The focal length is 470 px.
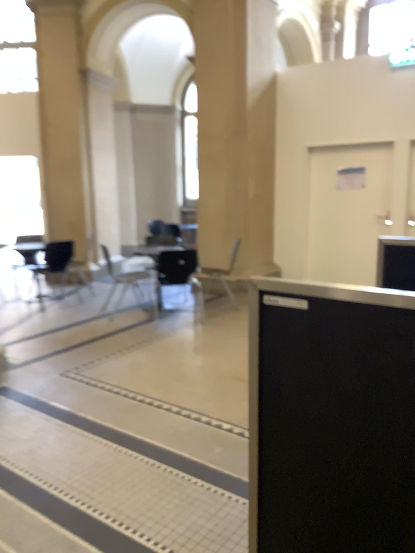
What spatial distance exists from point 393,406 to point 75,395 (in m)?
2.64

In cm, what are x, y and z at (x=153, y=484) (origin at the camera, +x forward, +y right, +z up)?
(227, -27, -101)

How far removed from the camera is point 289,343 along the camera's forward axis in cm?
119

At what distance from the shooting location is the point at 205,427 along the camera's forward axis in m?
2.80

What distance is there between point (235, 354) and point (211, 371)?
0.42 metres

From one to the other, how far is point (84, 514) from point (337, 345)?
1562 millimetres

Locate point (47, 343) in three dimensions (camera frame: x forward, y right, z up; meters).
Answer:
(4.32, -1.48, -0.63)

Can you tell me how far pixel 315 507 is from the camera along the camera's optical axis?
4.00ft

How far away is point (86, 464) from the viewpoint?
2.44 metres

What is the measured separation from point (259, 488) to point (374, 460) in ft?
1.18

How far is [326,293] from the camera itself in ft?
3.64

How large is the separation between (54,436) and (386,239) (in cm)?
212

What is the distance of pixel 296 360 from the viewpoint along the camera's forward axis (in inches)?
46.8

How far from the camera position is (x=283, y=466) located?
1258 mm

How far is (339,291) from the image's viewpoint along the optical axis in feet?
3.57

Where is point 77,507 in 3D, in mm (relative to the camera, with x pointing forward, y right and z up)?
(2115, -589, -1050)

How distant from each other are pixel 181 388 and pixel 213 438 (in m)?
0.74

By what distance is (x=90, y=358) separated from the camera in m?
4.00
